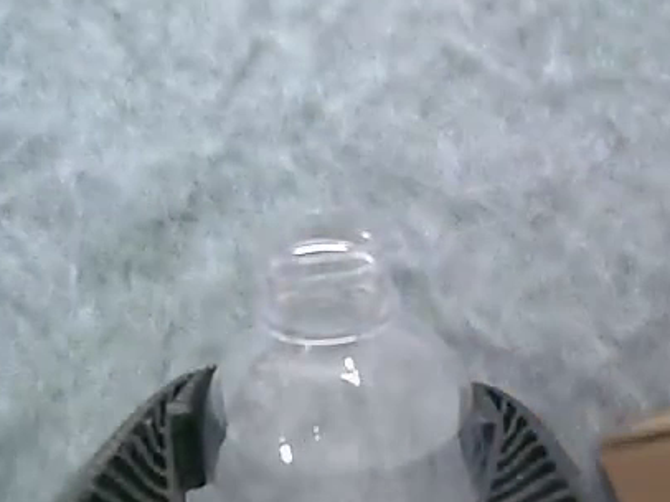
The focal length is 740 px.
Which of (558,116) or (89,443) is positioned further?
(558,116)

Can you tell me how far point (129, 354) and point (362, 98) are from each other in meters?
0.110

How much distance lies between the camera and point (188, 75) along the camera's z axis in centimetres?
24.3

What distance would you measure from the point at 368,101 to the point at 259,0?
51mm

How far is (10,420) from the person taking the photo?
0.200 meters

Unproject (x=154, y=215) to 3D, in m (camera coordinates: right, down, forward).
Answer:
(-0.053, -0.010, 0.225)

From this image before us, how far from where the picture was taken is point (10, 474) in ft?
0.640

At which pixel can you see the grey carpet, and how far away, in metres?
(80, 83), 0.238 metres

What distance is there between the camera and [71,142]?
9.07 inches

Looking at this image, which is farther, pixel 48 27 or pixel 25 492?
pixel 48 27

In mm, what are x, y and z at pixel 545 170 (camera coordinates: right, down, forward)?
(70, -27, 245)

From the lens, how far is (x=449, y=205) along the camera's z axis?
0.237 metres

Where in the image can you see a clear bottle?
(322, 306)

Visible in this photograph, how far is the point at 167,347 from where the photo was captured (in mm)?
211

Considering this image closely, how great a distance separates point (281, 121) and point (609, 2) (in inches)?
5.20

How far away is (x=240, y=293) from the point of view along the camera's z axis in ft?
0.718

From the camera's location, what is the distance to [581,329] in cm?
22.6

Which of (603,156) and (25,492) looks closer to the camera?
(25,492)
